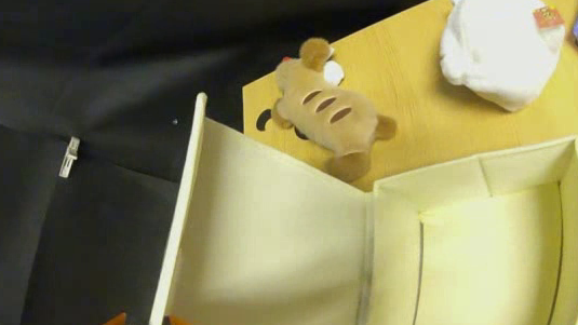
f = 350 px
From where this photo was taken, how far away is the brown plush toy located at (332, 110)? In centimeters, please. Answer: 51.5
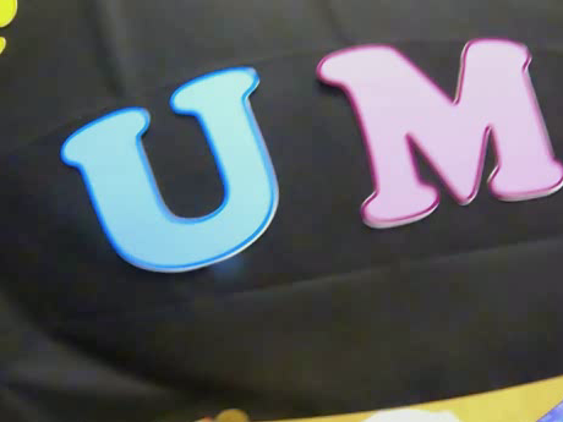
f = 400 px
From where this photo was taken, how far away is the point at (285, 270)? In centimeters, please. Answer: 62.4
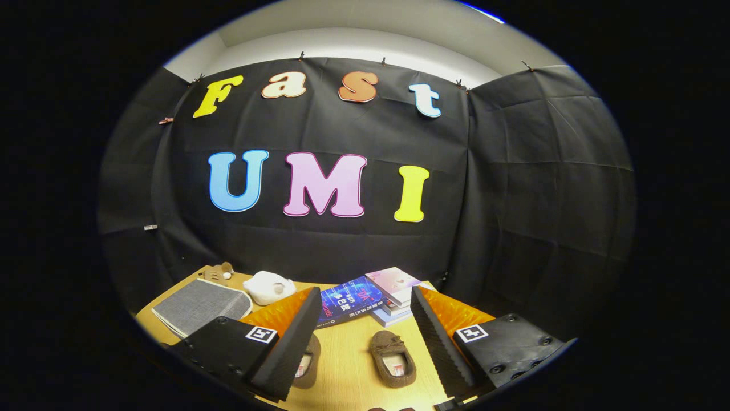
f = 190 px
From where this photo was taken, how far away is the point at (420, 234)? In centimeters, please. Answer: 95.0
